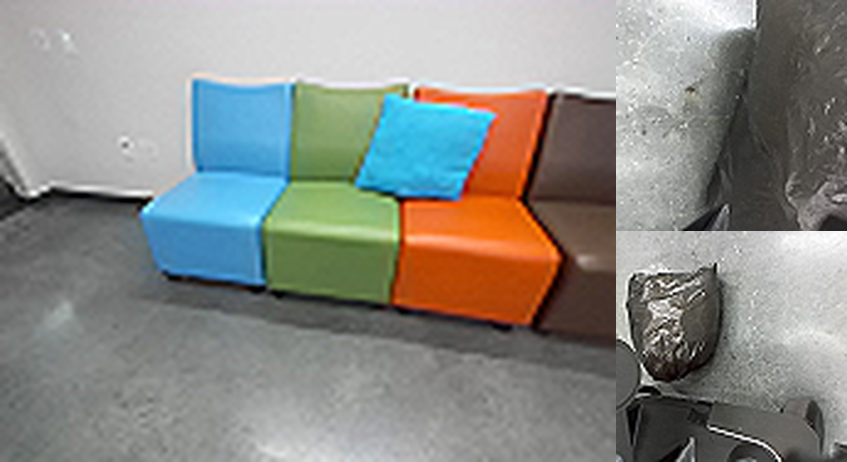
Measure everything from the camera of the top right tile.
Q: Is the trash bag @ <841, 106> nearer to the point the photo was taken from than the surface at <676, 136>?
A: yep
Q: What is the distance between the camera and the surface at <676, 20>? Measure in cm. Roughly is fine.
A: The depth is 30 cm.
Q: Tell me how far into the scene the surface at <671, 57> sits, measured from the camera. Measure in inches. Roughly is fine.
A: Around 12 in.
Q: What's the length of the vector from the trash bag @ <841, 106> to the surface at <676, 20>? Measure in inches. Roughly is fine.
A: 9 in or so.
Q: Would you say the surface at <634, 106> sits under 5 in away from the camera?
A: nope
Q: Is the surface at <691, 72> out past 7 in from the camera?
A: yep
